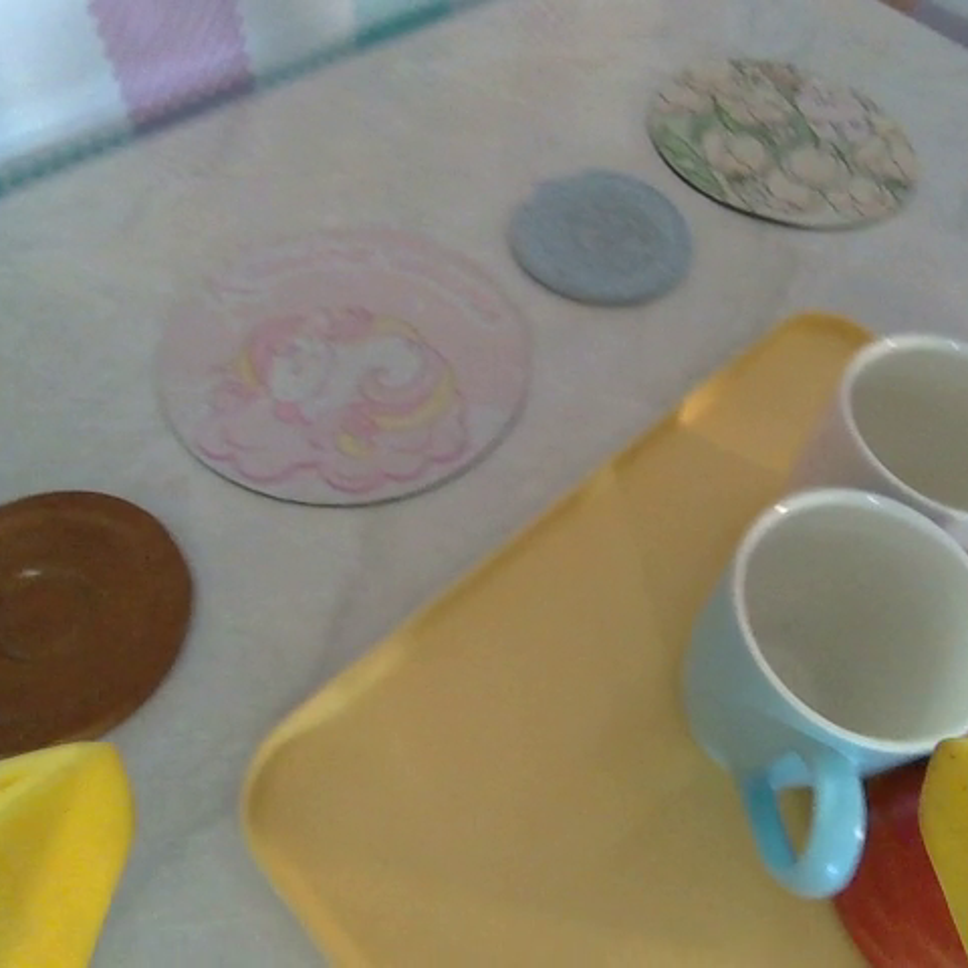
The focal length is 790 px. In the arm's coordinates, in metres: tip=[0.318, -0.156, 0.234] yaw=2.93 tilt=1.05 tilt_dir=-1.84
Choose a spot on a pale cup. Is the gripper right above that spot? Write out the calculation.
Pale cup: pixel (954, 448)
Where the gripper would land: (469, 940)
Offset right in the image ≈ 0.183 m
Offset up in the image ≈ 0.161 m
Image right, in the arm's axes = (cos(yaw), sin(yaw)) = (cos(2.93), sin(2.93)) = (-0.978, 0.210)
Image up, in the arm's axes = (-sin(yaw), cos(yaw)) = (-0.210, -0.978)
Move = offset right × image right + offset up × image up = 0.183 × (-0.978, 0.210) + 0.161 × (-0.210, -0.978) = (-0.213, -0.119) m
Target = tip + move = (0.318, -0.156) + (-0.213, -0.119) = (0.105, -0.275) m
Distance to move = √((-0.213)² + (-0.119)²) = 0.244 m
Lined up (within 0.02 m)? 0.244 ≥ 0.02, so no
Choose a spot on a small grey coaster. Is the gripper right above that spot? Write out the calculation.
Small grey coaster: pixel (601, 236)
Where the gripper would land: (469, 940)
Offset right in the image ≈ 0.068 m
Offset up in the image ≈ 0.352 m
Image right, in the arm's axes = (cos(yaw), sin(yaw)) = (cos(2.93), sin(2.93)) = (-0.978, 0.210)
Image up, in the arm's axes = (-sin(yaw), cos(yaw)) = (-0.210, -0.978)
Move = offset right × image right + offset up × image up = 0.068 × (-0.978, 0.210) + 0.352 × (-0.210, -0.978) = (-0.140, -0.330) m
Target = tip + move = (0.318, -0.156) + (-0.140, -0.330) = (0.178, -0.486) m
Distance to move = √((-0.140)² + (-0.330)²) = 0.358 m
Lined up (within 0.02 m)? 0.358 ≥ 0.02, so no
